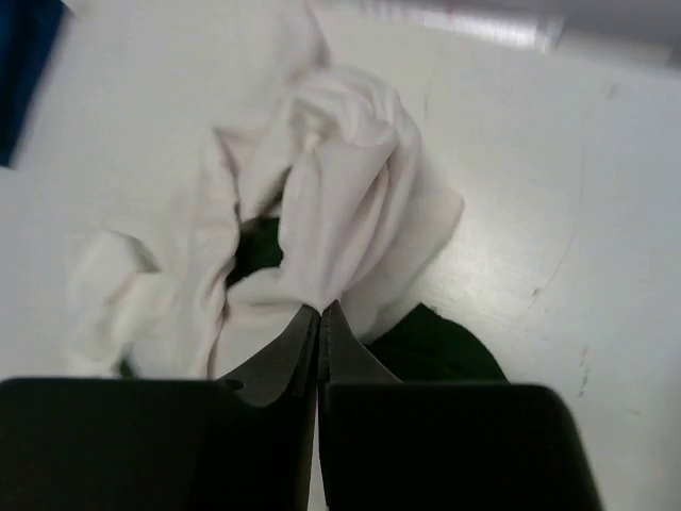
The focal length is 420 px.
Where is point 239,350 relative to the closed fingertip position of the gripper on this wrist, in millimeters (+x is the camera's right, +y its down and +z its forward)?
(-56, 39, 109)

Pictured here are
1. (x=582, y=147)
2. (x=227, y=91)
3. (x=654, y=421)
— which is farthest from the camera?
(x=227, y=91)

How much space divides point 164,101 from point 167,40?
6.3cm

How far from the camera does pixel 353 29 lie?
13.96 inches

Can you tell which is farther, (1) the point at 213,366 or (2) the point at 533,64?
(2) the point at 533,64

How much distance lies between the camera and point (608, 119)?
29.7 cm

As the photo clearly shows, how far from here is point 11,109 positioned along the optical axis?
41.8 centimetres

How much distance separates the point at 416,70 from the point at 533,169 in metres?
0.123

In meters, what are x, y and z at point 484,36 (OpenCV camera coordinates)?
(0.114, -0.178, 0.326)

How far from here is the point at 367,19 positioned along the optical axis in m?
0.353

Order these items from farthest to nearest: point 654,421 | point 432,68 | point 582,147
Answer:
point 432,68, point 582,147, point 654,421

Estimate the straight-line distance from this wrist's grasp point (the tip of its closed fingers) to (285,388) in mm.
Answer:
77

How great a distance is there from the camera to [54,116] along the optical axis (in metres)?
0.424

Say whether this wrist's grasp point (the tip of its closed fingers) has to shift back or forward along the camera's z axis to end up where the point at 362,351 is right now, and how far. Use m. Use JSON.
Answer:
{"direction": "back", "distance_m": 0.054}

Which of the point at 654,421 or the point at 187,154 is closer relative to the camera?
the point at 654,421

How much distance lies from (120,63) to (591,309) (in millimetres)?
473

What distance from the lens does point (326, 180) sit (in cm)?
18.2

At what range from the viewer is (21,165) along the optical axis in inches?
16.80

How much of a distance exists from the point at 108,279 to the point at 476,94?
1.104ft

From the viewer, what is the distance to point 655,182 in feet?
0.934

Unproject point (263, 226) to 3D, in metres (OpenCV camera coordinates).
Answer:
(-0.059, -0.027, 0.316)

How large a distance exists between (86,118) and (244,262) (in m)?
0.255

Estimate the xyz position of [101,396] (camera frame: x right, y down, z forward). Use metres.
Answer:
(-0.019, 0.011, 0.033)

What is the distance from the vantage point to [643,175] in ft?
0.942

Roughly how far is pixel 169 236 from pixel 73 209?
0.115m

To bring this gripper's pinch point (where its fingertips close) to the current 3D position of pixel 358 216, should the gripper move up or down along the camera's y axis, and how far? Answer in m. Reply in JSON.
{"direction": "up", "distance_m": 0.037}
